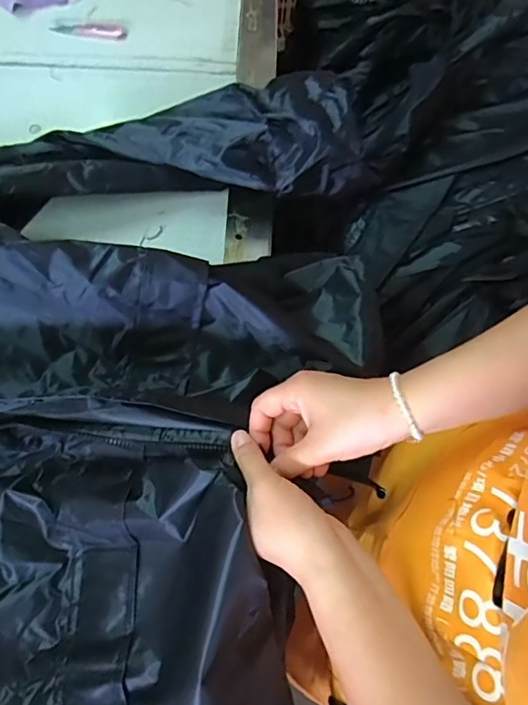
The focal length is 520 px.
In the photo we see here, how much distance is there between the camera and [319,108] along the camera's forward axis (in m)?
0.52

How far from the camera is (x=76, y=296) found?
43.7cm

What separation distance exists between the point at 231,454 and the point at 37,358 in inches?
8.55

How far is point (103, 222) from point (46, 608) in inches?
15.22

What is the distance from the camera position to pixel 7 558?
0.41m

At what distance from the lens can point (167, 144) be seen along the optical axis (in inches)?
20.34

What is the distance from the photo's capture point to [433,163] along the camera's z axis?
34.85 inches

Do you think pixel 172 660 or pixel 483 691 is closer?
pixel 483 691

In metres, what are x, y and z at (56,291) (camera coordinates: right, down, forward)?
(-0.178, -0.053, 0.433)

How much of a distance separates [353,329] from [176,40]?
472 mm

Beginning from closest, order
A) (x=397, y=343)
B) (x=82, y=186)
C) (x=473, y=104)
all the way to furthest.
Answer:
(x=82, y=186) < (x=397, y=343) < (x=473, y=104)

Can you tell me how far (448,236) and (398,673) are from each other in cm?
71.1

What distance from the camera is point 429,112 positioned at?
0.86 meters

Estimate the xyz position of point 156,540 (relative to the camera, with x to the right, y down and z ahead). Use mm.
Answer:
(-86, 149, 406)

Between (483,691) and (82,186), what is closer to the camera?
(483,691)

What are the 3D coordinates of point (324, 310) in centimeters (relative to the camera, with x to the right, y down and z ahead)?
(5.9, -4.2, 52.2)

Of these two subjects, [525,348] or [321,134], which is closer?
[525,348]

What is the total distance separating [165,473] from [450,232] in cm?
65.8

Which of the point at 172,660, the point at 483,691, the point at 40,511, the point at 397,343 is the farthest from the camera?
the point at 397,343

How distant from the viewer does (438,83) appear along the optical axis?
832mm

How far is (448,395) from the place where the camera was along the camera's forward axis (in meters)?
0.34

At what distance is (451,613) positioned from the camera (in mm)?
326

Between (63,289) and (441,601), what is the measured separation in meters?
0.37
